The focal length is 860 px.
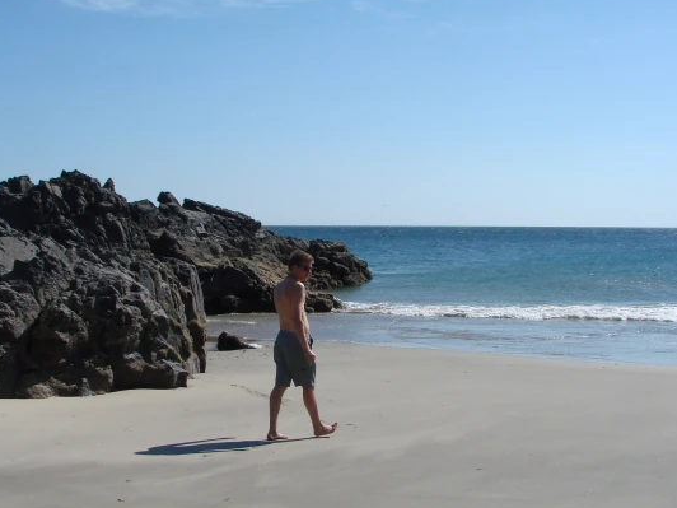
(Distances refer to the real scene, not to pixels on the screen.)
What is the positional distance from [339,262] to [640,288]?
1266cm

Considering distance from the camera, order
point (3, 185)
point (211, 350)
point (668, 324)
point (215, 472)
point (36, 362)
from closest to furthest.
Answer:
1. point (215, 472)
2. point (36, 362)
3. point (211, 350)
4. point (668, 324)
5. point (3, 185)

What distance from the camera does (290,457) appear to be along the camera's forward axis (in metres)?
5.64

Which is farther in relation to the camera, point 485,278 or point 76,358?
point 485,278

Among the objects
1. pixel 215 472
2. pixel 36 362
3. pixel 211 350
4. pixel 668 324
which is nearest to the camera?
pixel 215 472

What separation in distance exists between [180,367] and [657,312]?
54.2ft

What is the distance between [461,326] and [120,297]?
12.1m

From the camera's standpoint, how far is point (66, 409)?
7199mm

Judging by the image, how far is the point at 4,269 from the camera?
31.3 ft

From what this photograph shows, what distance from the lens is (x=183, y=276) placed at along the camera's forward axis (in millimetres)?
12662

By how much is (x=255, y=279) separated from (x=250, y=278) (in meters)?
0.17

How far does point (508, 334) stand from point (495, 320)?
3.52 m

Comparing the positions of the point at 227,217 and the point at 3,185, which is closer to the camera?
the point at 3,185

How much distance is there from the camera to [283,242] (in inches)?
1558

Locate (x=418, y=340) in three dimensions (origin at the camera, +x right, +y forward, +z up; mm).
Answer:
(1523, 16644, -1662)

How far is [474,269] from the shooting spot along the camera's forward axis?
43.9 metres

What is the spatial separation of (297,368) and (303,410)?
1082 mm

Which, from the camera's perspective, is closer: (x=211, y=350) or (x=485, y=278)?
(x=211, y=350)

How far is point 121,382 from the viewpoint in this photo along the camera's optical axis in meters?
8.35

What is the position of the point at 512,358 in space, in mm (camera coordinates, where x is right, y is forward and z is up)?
(2521, 12660, -1517)

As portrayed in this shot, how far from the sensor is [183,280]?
12.6 meters

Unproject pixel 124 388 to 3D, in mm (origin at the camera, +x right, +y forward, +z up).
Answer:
(-2099, 8361, -1321)

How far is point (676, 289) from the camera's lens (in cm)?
3097
